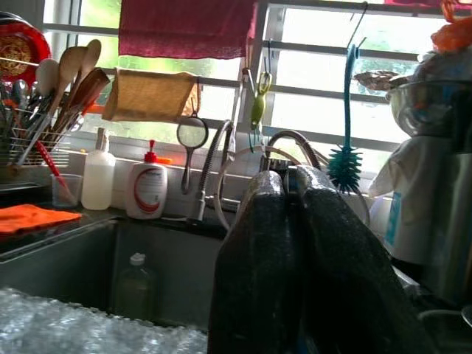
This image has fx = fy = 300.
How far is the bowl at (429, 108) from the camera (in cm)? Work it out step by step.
Actual size ≈ 13.7 cm
Edges: (391, 108), (466, 108)
Size in pixels = 466 − 391 = 75 px
Distance = focal length × actual size / size in pixels = 300 × 13.7 / 75 = 54.8 cm
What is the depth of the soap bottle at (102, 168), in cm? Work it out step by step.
Actual size ≈ 6.6 cm
Edges: (85, 167), (113, 170)
Size in pixels = √((113 − 85)² + (170 − 167)²) = 28 px
Distance = focal length × actual size / size in pixels = 300 × 6.6 / 28 = 70.7 cm
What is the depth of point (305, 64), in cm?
72.3
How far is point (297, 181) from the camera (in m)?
0.082
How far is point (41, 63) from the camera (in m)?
0.629
